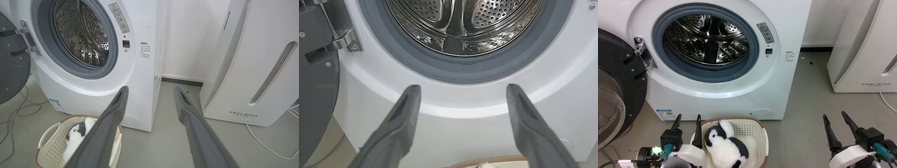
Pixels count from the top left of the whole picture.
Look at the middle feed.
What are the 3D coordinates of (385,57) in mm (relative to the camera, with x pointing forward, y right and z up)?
(419, -119, 49)

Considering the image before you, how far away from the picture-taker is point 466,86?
45.0 centimetres

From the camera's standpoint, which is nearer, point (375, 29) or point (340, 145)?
point (375, 29)

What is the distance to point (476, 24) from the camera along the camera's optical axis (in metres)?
0.481

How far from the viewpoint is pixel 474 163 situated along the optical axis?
1.582ft

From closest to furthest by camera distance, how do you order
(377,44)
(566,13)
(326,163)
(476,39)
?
1. (566,13)
2. (377,44)
3. (476,39)
4. (326,163)

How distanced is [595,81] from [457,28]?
30.7 cm

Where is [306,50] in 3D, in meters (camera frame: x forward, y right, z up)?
(0.324, -0.204, 0.048)

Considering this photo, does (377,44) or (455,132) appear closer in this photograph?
(377,44)

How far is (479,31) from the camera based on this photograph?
0.482 metres

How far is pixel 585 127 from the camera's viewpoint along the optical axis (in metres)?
0.480

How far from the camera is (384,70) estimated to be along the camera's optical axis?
1.430 feet

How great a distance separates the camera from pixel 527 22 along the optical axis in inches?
16.03

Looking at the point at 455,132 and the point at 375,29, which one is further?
the point at 455,132

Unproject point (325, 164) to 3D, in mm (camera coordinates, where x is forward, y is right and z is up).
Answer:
(720, -390, -257)

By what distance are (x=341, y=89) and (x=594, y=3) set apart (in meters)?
0.486

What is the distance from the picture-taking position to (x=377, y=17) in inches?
14.47

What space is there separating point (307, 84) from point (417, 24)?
0.792 ft

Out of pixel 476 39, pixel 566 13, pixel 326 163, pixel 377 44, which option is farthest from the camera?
pixel 326 163

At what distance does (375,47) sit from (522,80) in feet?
0.945

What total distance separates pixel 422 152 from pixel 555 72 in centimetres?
37.9

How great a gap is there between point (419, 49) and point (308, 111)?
0.229 metres

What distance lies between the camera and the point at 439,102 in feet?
1.576
